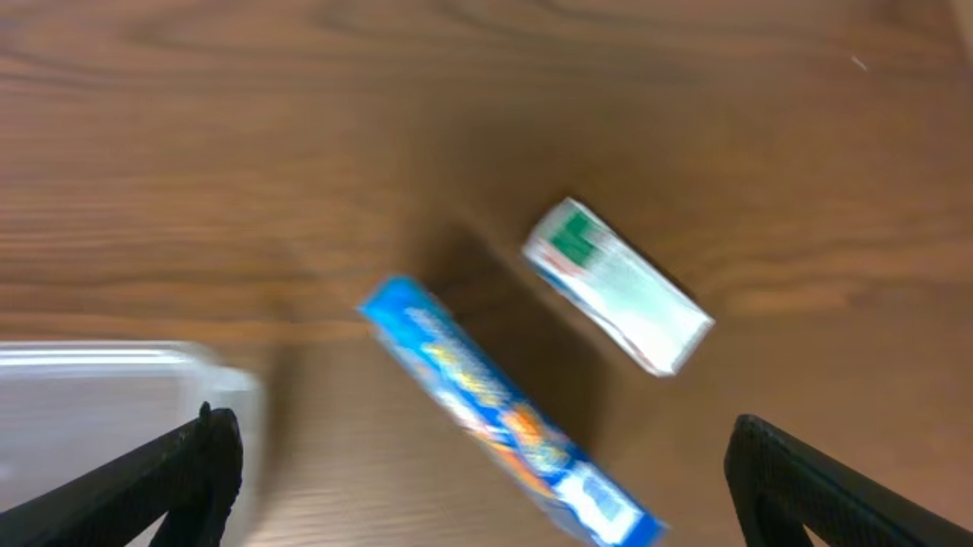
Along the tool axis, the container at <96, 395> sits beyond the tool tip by 175 mm.
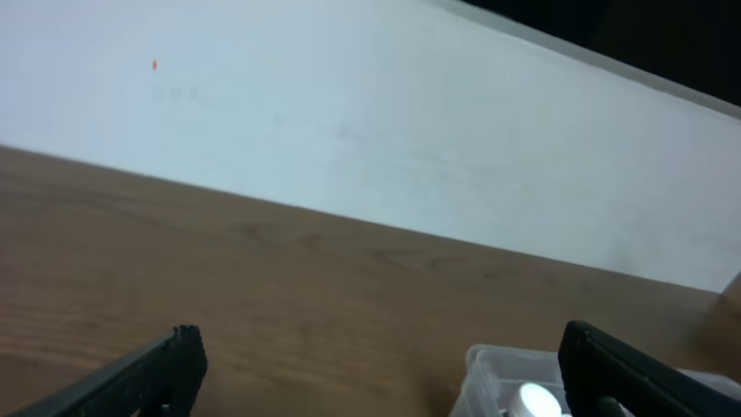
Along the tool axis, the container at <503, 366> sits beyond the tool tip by 159 mm.
